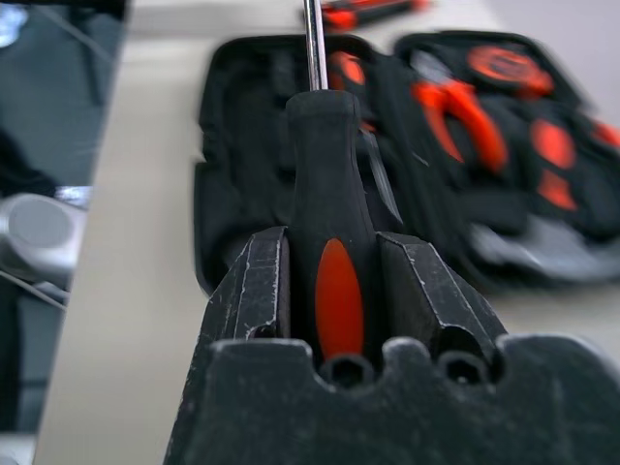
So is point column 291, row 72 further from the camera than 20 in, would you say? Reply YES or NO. NO
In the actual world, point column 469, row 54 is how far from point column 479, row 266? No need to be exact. 20 cm
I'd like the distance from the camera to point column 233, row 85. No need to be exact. 31 cm
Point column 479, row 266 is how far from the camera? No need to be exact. 22 cm
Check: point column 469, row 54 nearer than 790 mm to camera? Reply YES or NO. YES
